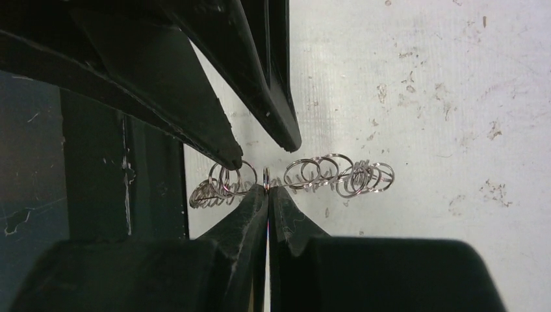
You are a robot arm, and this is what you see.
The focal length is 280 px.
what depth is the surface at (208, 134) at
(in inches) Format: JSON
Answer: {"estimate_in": 4.8}
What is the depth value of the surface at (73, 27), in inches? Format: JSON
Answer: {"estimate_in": 3.0}
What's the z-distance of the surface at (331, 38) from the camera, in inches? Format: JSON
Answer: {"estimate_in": 12.4}
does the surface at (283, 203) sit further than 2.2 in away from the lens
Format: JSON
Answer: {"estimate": true}
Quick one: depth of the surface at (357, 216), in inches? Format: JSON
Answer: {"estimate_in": 12.4}
